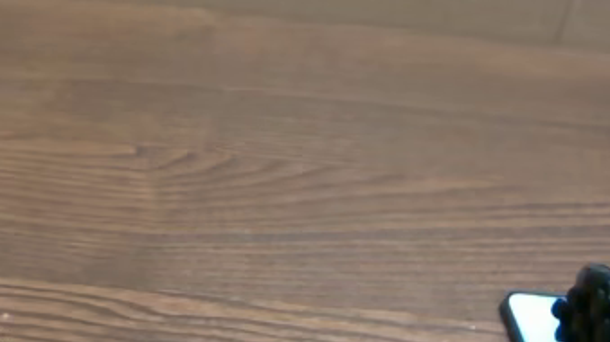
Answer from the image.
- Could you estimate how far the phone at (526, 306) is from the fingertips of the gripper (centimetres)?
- Roughly 27 cm.
